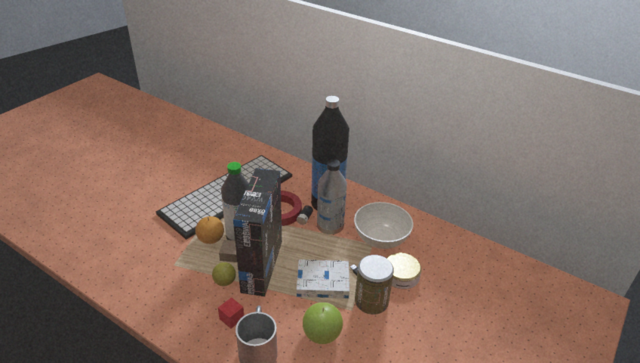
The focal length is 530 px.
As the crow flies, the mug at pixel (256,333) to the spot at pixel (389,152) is 2.4 ft.
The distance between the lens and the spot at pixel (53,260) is 4.0 ft.
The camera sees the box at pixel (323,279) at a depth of 3.8 ft.
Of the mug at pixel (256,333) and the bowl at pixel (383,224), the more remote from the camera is the bowl.
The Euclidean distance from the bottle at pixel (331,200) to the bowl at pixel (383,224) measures 0.6 ft.
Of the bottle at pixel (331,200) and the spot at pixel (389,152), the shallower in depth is the bottle at pixel (331,200).
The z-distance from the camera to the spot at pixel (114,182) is 4.8 ft.
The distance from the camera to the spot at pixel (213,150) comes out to 5.2 ft.
